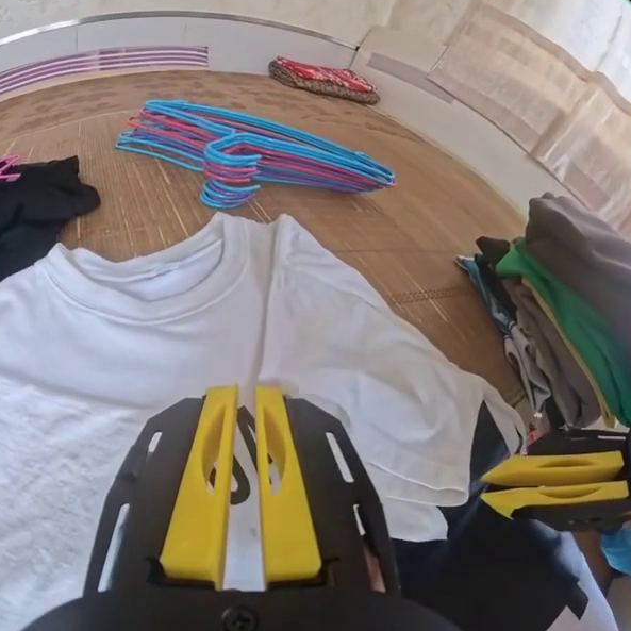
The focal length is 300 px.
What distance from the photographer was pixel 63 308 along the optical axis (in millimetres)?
216

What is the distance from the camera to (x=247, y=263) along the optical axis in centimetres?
34.0

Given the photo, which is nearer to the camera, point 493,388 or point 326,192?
point 493,388

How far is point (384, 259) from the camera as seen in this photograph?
46.9cm

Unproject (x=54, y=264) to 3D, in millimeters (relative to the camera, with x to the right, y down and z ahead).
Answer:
(-254, -68, 229)

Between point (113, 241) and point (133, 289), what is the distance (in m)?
0.103

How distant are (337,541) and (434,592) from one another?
0.239 meters

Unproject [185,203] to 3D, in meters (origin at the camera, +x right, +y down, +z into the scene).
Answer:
(-0.177, -0.169, 0.400)

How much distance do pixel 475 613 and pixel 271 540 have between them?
0.292 metres

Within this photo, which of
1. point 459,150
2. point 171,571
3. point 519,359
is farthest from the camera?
point 459,150

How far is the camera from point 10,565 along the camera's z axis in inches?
3.06

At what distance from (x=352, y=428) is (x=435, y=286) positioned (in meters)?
0.314

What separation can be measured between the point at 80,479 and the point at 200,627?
0.191 metres

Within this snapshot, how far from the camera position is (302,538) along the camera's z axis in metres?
0.057

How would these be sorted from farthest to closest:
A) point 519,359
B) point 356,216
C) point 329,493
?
point 356,216 > point 519,359 > point 329,493

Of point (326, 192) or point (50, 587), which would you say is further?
point (326, 192)

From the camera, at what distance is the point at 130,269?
0.279 metres

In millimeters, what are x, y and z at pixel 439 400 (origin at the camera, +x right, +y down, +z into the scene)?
(133, 82, 296)

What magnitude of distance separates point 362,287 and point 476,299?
0.267 meters

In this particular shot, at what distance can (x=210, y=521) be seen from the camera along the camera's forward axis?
0.188 feet

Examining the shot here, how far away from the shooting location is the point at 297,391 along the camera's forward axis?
0.835 ft

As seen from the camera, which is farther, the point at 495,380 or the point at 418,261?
the point at 418,261

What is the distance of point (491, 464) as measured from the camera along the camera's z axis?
284mm
